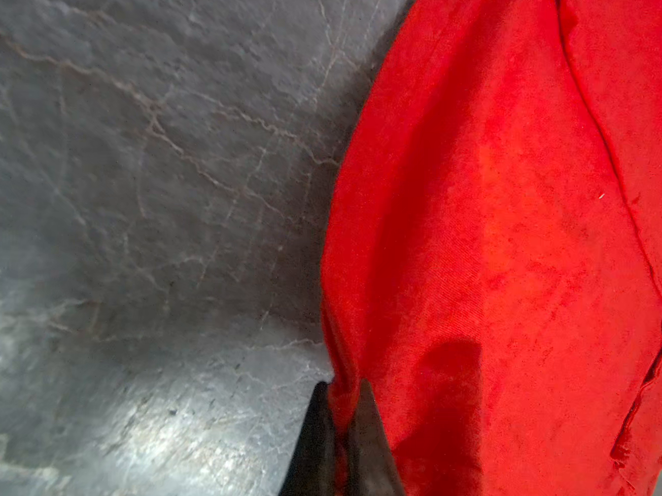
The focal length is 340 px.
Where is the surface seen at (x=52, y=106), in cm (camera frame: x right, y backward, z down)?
(-5.8, -7.1, -2.8)

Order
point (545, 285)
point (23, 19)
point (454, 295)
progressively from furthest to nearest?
1. point (545, 285)
2. point (454, 295)
3. point (23, 19)

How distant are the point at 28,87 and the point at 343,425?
93 mm

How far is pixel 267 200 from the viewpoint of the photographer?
0.326ft

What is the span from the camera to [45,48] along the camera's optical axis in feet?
0.223

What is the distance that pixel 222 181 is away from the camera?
92mm

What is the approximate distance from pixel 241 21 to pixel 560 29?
5.65 inches

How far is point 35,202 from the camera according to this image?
74mm

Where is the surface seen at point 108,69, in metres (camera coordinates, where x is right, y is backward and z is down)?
(-0.049, -0.074, -0.037)

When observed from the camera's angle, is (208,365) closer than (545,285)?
Yes

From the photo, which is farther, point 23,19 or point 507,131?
point 507,131

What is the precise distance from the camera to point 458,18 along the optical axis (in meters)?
0.113

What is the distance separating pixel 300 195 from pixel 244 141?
22 mm

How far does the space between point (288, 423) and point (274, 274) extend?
0.170 feet

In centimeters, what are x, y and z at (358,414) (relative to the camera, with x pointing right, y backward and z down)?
(0.6, -7.7, 3.3)

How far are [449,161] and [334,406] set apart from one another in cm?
8.4

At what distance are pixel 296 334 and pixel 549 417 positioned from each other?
0.200 m

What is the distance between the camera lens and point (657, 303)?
0.284m

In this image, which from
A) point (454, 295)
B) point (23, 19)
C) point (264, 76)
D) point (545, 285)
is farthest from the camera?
point (545, 285)

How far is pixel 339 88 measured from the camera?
101 millimetres

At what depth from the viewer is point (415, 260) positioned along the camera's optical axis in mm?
123

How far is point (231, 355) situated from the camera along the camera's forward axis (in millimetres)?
107

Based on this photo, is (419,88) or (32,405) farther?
(419,88)
